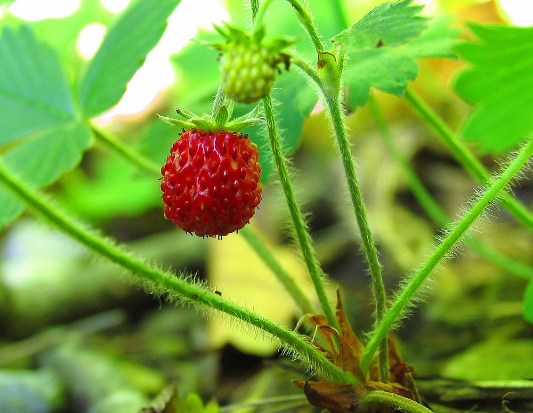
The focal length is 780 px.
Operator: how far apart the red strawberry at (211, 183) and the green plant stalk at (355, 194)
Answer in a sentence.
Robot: The straight-line distance between the red strawberry at (211, 183) and the green plant stalk at (355, 194) is 2.2 centimetres.
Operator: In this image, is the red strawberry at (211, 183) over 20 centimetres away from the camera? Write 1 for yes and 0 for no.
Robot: 0
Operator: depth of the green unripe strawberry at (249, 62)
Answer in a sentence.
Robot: The scene depth at the green unripe strawberry at (249, 62) is 8.9 centimetres.
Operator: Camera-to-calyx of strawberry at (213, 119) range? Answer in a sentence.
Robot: Measured from the camera, the calyx of strawberry at (213, 119) is 10.1 centimetres away.
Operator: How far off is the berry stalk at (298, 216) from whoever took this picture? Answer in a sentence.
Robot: From where the picture was taken, the berry stalk at (298, 216) is about 11.0 centimetres away.
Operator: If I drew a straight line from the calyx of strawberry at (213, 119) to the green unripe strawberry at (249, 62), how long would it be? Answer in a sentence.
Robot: The straight-line distance between the calyx of strawberry at (213, 119) and the green unripe strawberry at (249, 62) is 1.4 centimetres.
